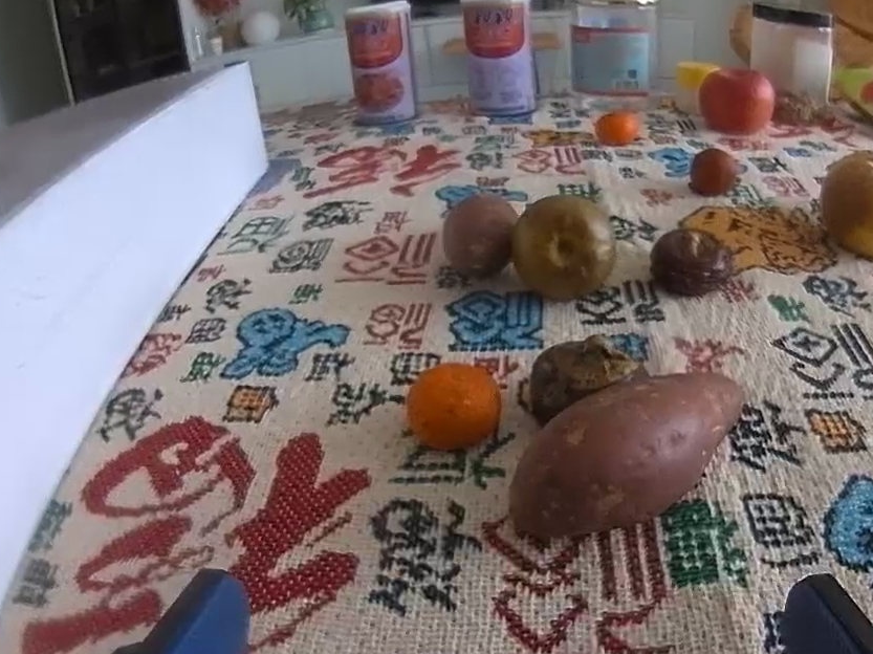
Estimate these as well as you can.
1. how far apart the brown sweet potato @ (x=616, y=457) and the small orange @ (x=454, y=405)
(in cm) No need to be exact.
7 centimetres
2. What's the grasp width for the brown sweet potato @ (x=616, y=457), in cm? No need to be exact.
4 centimetres
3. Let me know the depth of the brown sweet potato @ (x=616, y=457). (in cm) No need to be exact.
17 centimetres
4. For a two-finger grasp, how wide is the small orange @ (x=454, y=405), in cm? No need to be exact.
3 centimetres
